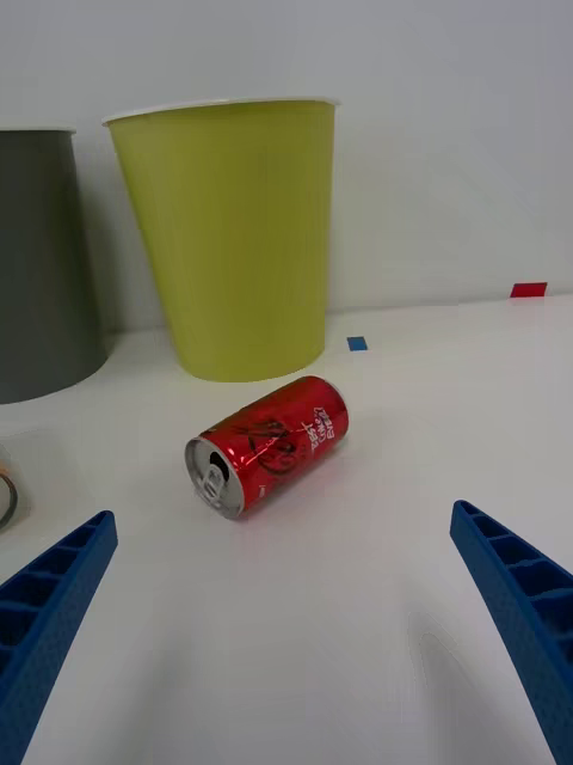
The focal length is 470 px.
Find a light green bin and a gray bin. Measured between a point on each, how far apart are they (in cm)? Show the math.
Light green bin: pixel (232, 239), depth ≈ 37.6 cm
Gray bin: pixel (35, 288), depth ≈ 41.3 cm
Offset in the image plane ≈ 18.2 cm
Depth offset = 41.3 - 37.6 = 3.7 cm
Total distance = √(offset in the image plane² + depth offset²) = √(18.2² + 3.7²) = 18.6 cm
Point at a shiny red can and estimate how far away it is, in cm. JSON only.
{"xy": [269, 444], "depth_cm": 27.4}
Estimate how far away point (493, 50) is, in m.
0.475
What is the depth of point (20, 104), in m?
0.473
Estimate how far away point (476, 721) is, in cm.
17.5
